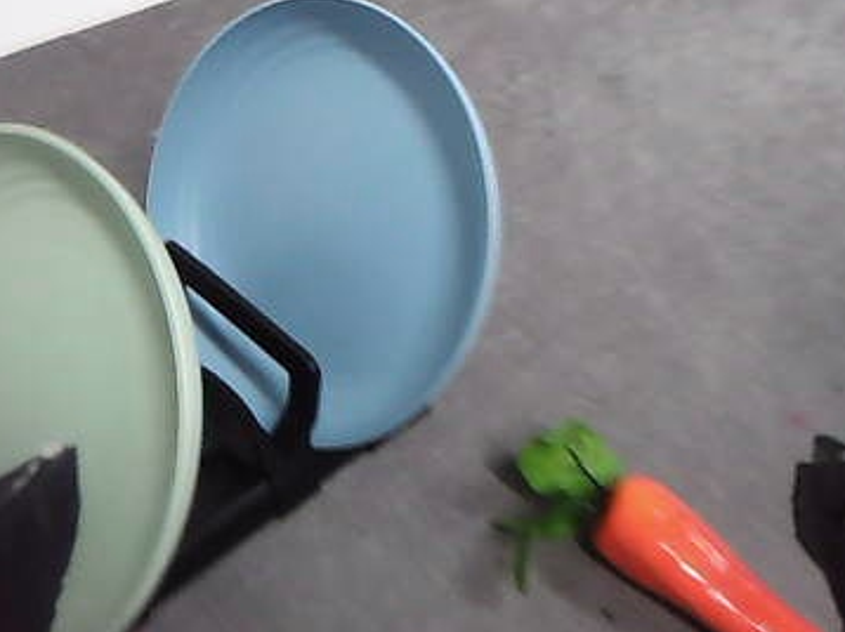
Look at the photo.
Question: How big is the sideways gap from the hand to the carrot at (723, 581), and which way? I need it in cm.
Answer: 11.7 centimetres to the right

Question: Lateral offset, tool tip to the green plate at (5, 352)? I need it in cm.
Answer: 17.5 centimetres to the left

Question: What advance is still needed to bring the fingertips level with the green plate at (5, 352)? I need it in cm.
Answer: 27.5 centimetres

Question: What is the up/down distance the TCP must travel in the tool frame to align with the carrot at (723, 581)? I need it in cm.
Answer: 21.3 centimetres down

Question: I need the approach-axis distance from the fingertips to the carrot at (723, 581). I need it in cm.
Answer: 26.2 centimetres

